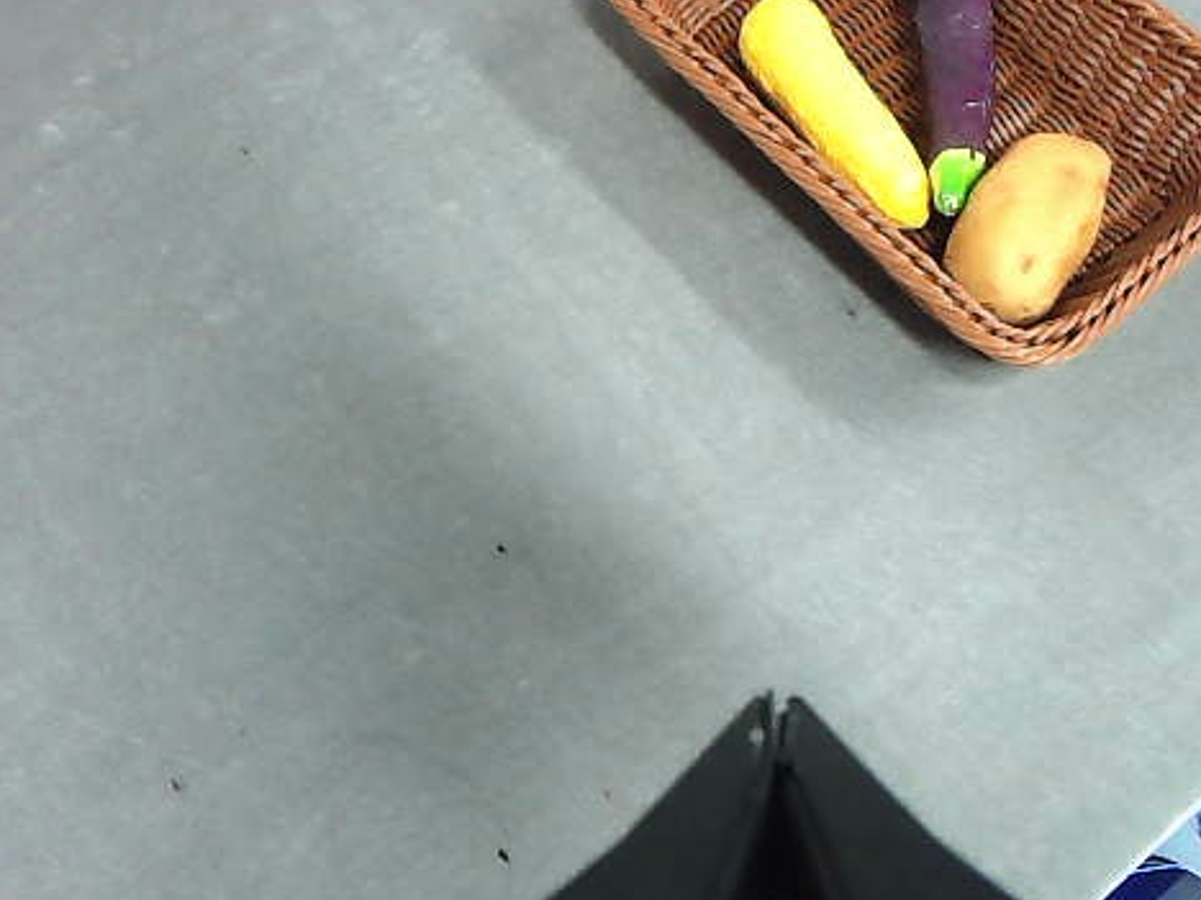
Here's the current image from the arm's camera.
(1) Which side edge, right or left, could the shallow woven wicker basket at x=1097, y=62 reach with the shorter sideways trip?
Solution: right
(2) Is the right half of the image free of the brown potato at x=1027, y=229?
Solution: no
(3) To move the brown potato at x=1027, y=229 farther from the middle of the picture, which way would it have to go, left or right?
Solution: right
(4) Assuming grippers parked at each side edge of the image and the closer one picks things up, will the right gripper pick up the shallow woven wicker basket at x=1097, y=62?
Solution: yes
